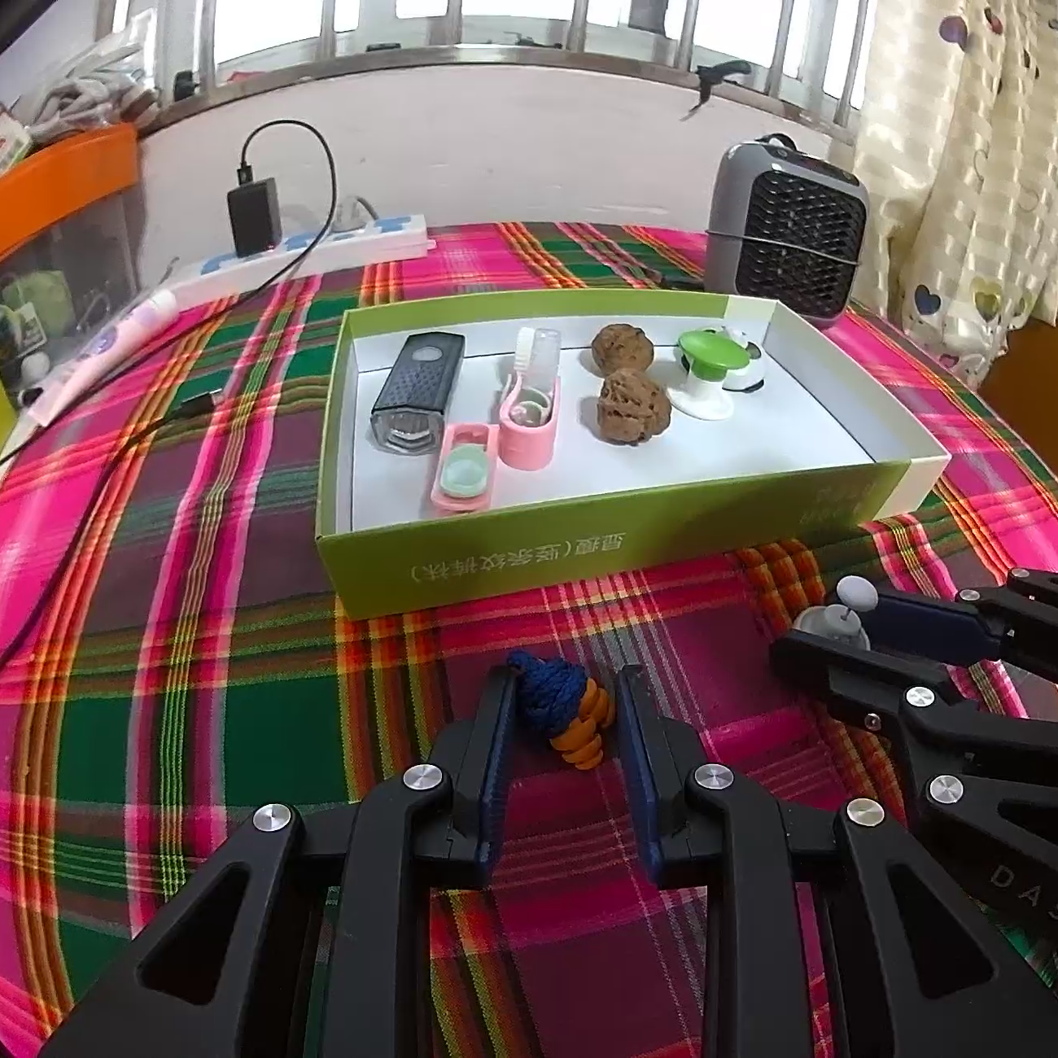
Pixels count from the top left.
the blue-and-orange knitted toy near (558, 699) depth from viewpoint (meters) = 0.110
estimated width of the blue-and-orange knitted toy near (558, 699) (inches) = 0.7
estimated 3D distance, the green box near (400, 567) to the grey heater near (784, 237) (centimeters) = 30.9
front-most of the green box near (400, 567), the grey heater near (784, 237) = green box
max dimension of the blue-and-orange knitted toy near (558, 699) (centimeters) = 3.1
